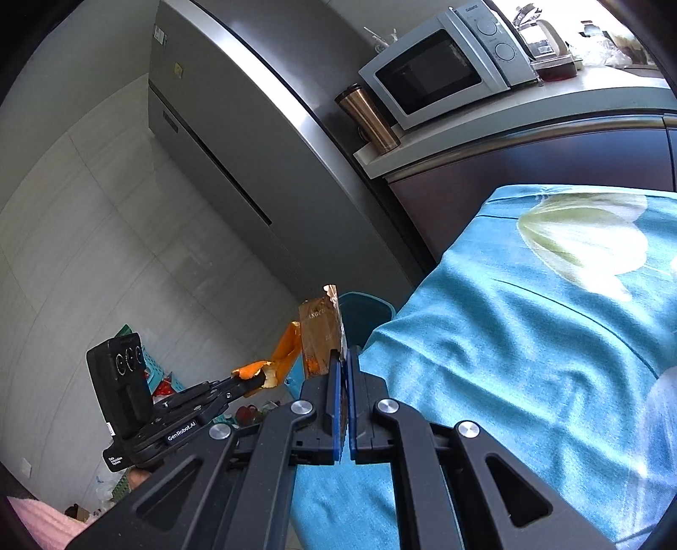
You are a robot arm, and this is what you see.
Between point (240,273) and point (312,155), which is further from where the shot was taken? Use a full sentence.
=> Between point (312,155) and point (240,273), the object deeper in the scene is point (240,273).
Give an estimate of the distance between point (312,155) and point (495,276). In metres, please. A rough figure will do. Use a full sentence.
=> distance from point (312,155) to point (495,276) is roughly 0.54m
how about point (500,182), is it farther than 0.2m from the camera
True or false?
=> true
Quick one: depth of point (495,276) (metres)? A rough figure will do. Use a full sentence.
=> Relative to the camera, point (495,276) sits at a depth of 0.20m.
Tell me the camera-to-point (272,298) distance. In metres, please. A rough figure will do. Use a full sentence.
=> In camera coordinates, point (272,298) has a depth of 1.49m.
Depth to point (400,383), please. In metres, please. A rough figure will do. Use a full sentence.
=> The estimated depth of point (400,383) from the camera is 0.20m.
